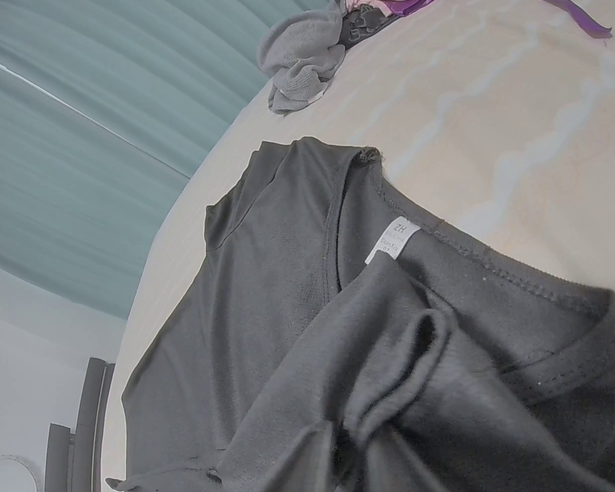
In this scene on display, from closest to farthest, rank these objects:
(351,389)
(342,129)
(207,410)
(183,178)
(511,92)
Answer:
1. (351,389)
2. (511,92)
3. (207,410)
4. (342,129)
5. (183,178)

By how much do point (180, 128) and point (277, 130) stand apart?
1.35 metres

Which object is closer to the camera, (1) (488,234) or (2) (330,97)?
(1) (488,234)

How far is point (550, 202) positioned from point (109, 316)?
295.3cm

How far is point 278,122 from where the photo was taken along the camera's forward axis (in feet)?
1.45

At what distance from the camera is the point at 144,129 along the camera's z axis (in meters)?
1.39

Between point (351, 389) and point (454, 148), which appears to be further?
point (454, 148)

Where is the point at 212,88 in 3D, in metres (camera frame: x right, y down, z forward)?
(-0.555, -0.909, 1.356)

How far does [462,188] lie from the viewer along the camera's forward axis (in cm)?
11.5

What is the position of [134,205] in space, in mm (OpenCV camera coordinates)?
(-1199, -312, 1643)

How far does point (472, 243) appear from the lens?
9.6 centimetres

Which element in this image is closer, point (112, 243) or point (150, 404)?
point (150, 404)

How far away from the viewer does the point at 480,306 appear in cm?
7.8

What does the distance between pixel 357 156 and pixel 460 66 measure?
0.388 ft

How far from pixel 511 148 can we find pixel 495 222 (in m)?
0.05

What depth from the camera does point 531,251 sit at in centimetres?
7.7

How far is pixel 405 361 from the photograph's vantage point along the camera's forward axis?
0.249 feet

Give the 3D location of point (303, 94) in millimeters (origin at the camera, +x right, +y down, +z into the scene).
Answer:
(-10, -222, 359)

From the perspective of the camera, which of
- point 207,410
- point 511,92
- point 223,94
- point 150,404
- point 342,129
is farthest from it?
point 223,94

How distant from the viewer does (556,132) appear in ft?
0.29

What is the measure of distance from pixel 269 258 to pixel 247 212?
0.10m

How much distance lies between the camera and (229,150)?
719 mm

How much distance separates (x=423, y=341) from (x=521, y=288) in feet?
0.14
